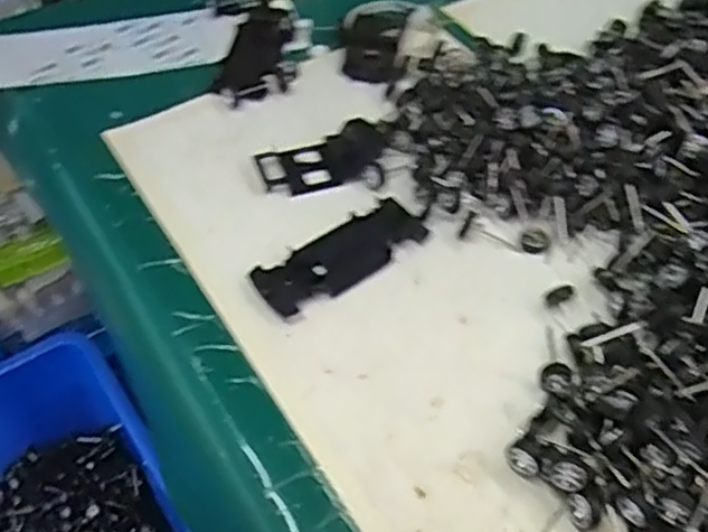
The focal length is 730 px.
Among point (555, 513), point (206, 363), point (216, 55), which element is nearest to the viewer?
point (555, 513)

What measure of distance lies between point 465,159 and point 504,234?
0.222 feet

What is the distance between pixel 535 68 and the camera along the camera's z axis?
62.1cm

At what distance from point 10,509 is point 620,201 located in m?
0.90

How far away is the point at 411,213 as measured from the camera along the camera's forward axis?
52.7 cm

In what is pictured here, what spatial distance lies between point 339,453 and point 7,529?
0.77 meters

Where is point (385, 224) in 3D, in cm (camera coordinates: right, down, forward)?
(2.2, -2.9, 51.1)

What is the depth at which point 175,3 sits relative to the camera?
0.68m

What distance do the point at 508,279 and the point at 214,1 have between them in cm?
38.9

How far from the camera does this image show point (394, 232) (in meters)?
0.51

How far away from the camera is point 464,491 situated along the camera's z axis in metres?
0.40

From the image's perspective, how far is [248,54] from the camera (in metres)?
0.63

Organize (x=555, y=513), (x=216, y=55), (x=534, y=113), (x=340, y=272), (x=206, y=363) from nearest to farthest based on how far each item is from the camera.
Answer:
(x=555, y=513) < (x=206, y=363) < (x=340, y=272) < (x=534, y=113) < (x=216, y=55)

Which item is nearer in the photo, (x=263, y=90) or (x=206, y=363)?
(x=206, y=363)

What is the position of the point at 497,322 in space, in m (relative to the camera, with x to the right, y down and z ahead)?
(0.092, 0.036, 0.472)

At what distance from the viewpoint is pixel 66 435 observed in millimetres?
1088

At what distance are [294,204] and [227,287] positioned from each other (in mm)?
88

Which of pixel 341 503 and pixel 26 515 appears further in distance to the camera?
pixel 26 515

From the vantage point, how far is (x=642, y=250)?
0.49 meters

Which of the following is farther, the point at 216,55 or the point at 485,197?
the point at 216,55

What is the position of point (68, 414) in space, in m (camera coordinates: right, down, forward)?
(-0.414, 0.216, 1.060)

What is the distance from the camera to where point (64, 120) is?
57.2 centimetres

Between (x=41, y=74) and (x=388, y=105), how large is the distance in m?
0.29
